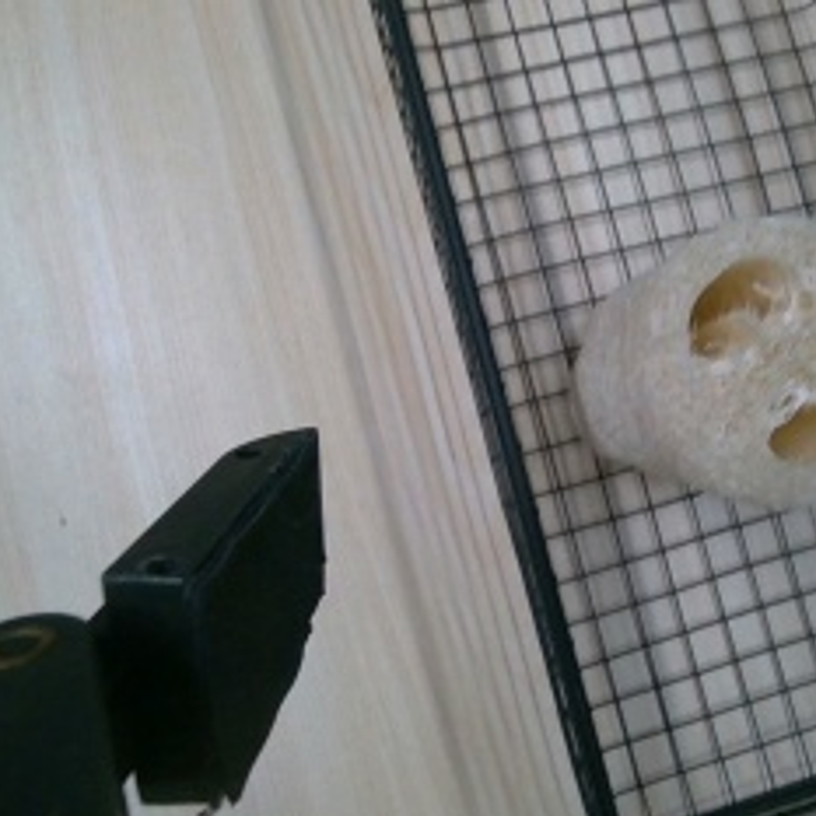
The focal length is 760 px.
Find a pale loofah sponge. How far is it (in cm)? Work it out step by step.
Location: (758, 351)
Endpoints: (721, 490), (804, 219)
Span in pixels = sqrt((804 - 721)^2 + (490 - 219)^2) = 283 px
Actual span: about 5.8 cm
Depth = focal length * actual span / span in pixels = 760 * 5.8 / 283 = 15.6 cm
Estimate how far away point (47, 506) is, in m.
0.22
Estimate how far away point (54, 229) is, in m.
0.22
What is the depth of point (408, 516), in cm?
22.6
